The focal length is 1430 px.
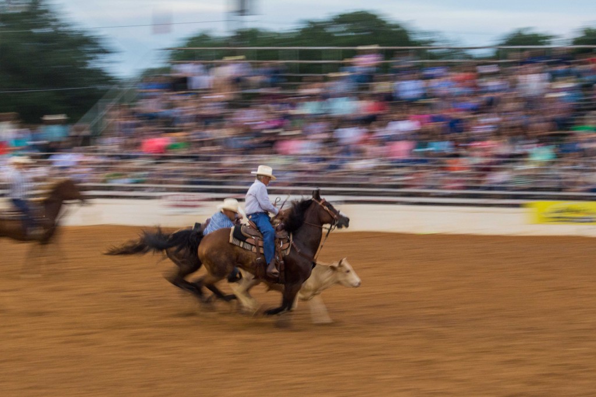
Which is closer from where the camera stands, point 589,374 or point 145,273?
point 589,374

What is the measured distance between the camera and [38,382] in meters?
11.5

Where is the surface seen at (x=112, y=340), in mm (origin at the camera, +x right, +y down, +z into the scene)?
(-1824, 1392, 14086)

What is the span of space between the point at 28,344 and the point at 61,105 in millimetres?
45471

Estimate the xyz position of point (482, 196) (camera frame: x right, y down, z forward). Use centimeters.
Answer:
(374, -5, 2895)

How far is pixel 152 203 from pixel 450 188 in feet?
21.3

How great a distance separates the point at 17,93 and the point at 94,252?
112 ft

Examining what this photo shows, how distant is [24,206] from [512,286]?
711cm

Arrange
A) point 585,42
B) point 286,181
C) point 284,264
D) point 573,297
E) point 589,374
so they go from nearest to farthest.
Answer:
1. point 589,374
2. point 284,264
3. point 573,297
4. point 286,181
5. point 585,42

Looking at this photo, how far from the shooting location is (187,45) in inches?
2584

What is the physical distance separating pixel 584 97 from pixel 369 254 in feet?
28.1

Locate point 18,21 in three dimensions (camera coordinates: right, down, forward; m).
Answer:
(-11.62, -7.35, 59.62)

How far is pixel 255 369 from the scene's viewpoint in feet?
40.3

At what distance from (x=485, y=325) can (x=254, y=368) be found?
13.5ft

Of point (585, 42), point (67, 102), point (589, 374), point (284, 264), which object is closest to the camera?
point (589, 374)

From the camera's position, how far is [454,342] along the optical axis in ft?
46.8

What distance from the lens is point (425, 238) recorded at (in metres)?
28.0

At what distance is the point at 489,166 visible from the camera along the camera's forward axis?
96.5 feet

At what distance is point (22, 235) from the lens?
20.9 metres

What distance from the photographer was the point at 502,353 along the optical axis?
13430 mm

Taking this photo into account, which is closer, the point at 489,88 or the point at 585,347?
the point at 585,347

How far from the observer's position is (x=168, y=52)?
3869 centimetres

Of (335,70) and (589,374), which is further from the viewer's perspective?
(335,70)
